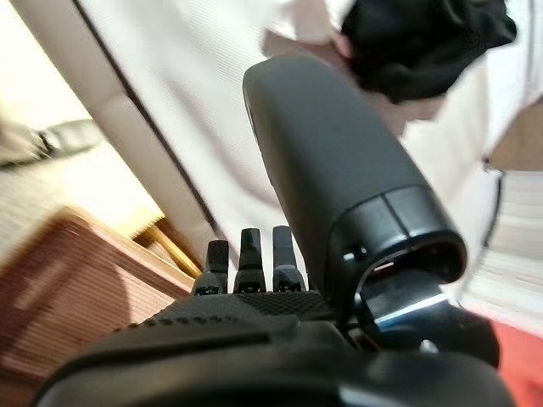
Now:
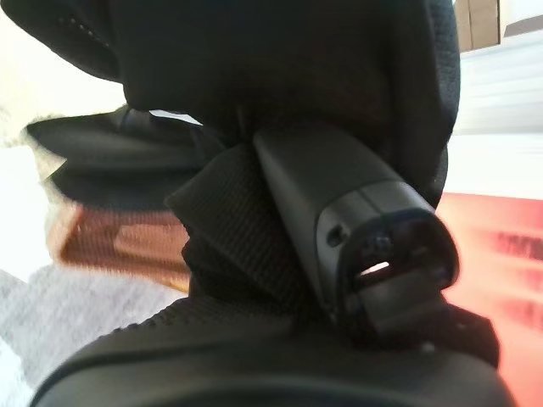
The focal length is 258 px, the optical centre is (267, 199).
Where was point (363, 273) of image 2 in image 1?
moved
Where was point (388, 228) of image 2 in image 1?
on the gripper
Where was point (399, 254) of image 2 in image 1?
on the gripper
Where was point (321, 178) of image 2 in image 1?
moved
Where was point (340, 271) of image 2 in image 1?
on the gripper
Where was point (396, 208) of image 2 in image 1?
on the gripper
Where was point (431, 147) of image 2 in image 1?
moved
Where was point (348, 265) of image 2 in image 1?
on the gripper
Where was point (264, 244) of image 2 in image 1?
moved
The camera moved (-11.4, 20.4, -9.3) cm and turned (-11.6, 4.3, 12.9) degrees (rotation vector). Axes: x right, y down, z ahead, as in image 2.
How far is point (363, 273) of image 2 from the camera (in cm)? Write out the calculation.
Match in image 1: it moved, so can't triangulate
Depth ≈ 5.3 cm
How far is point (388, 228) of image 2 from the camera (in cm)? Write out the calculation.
Match in image 1: it moves with the camera, so can't triangulate
Depth ≈ 4.9 cm
